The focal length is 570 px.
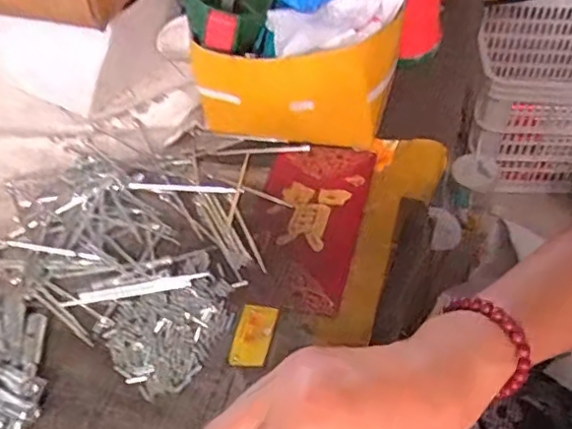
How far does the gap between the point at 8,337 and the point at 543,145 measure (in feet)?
3.430

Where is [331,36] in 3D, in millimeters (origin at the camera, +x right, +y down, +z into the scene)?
(36, -136, 444)

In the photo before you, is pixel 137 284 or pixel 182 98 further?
pixel 182 98

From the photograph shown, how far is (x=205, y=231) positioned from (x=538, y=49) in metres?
1.206

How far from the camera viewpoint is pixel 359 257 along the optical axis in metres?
0.428

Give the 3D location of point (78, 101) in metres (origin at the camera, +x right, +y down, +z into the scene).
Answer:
(-0.191, -0.105, 0.577)

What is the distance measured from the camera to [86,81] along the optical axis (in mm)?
560

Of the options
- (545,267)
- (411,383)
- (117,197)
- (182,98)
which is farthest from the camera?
(182,98)

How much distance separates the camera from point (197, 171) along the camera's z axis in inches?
19.90

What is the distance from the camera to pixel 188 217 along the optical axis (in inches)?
18.75

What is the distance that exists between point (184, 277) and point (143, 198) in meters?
0.093

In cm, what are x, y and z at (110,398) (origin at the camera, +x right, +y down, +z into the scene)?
(-11.0, 11.8, 38.1)

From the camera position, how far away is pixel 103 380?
1.282ft

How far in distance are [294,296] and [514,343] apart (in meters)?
0.167

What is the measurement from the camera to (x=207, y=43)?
0.455m

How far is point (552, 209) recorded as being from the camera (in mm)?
1211

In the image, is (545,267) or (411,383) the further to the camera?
(545,267)

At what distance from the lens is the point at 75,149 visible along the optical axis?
537mm

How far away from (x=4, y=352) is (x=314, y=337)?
203 millimetres

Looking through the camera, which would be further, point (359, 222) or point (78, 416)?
point (359, 222)

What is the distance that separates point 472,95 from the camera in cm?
105.5

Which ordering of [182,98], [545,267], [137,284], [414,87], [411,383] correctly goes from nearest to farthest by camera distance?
[411,383] → [545,267] → [137,284] → [182,98] → [414,87]

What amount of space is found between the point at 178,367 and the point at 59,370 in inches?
3.15
